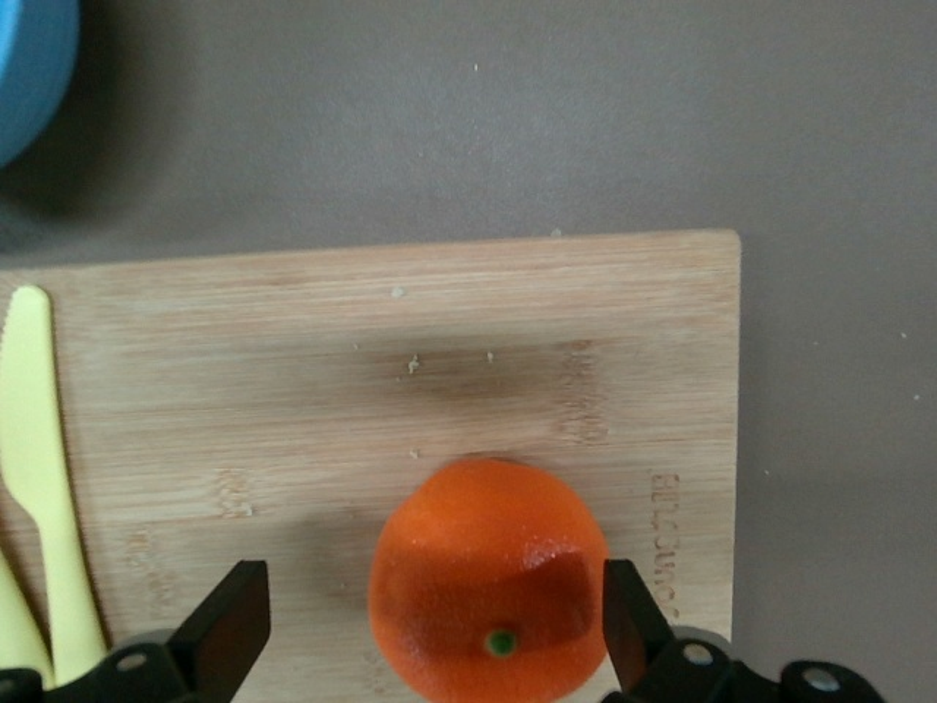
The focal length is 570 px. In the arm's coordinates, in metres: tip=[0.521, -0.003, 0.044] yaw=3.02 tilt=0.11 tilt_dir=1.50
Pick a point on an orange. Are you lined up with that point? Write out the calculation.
Orange: at (486, 585)
Going straight down, the gripper lands at: (437, 572)
Error right in the image: about 0.015 m
Error up in the image: about 0.005 m, ignoring height (the point only appears below the landing spot because of the viewpoint)
Image right, in the arm's axes = (cos(yaw), sin(yaw)) = (cos(3.02), sin(3.02)) = (-0.993, 0.121)
Image up, in the arm's axes = (-sin(yaw), cos(yaw)) = (-0.121, -0.993)
Move = error right * image right + error up * image up = 0.015 * (-0.993, 0.121) + 0.005 * (-0.121, -0.993) = (-0.015, -0.003) m
Target = tip + move = (0.521, -0.003) + (-0.015, -0.003) = (0.506, -0.006) m
Distance to move = sqrt((-0.015)^2 + (-0.003)^2) = 0.015 m
Lined up (within 0.02 m)? 0.015 < 0.02, so yes
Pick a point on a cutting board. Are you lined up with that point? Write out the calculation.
Cutting board: at (261, 402)
Going straight down, the gripper lands at: (437, 572)
Error right in the image: about -0.061 m
Error up in the image: about 0.042 m
Image right, in the arm's axes = (cos(yaw), sin(yaw)) = (cos(3.02), sin(3.02)) = (-0.993, 0.121)
Image up, in the arm's axes = (-sin(yaw), cos(yaw)) = (-0.121, -0.993)
Move = error right * image right + error up * image up = -0.061 * (-0.993, 0.121) + 0.042 * (-0.121, -0.993) = (0.055, -0.049) m
Target = tip + move = (0.521, -0.003) + (0.055, -0.049) = (0.576, -0.052) m
Distance to move = sqrt(0.055^2 + (-0.049)^2) = 0.074 m
Lined up (within 0.02 m)? 0.074 >= 0.02, so no
